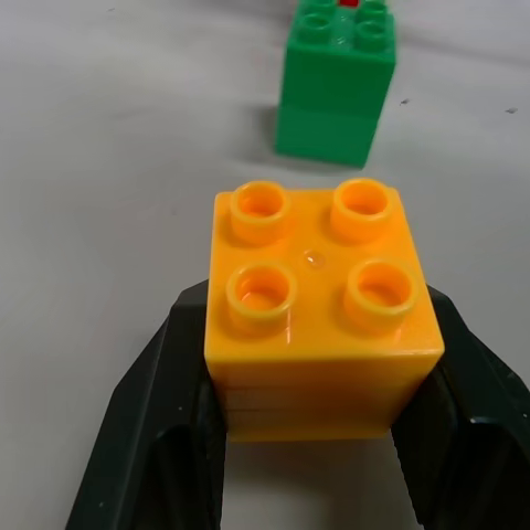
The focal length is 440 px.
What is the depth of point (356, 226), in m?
0.07
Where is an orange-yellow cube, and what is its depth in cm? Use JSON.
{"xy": [324, 341], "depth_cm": 6.3}
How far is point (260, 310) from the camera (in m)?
0.07
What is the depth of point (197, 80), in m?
0.17
